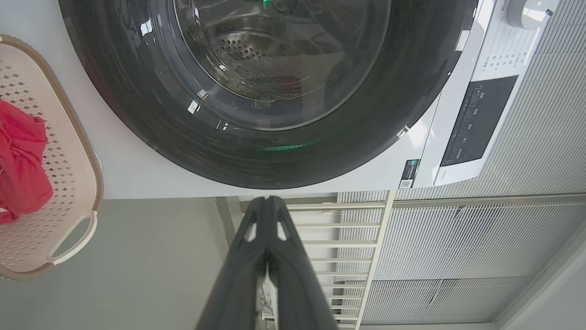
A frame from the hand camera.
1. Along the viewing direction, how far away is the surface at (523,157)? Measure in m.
1.540 m
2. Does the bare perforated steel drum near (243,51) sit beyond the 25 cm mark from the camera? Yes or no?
yes
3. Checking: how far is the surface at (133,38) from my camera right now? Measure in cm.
32.0 cm
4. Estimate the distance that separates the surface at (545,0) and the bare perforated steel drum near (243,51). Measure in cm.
39.0 cm
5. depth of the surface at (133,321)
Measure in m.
0.740 m
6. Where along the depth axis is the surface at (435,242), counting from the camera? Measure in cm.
190.6 cm
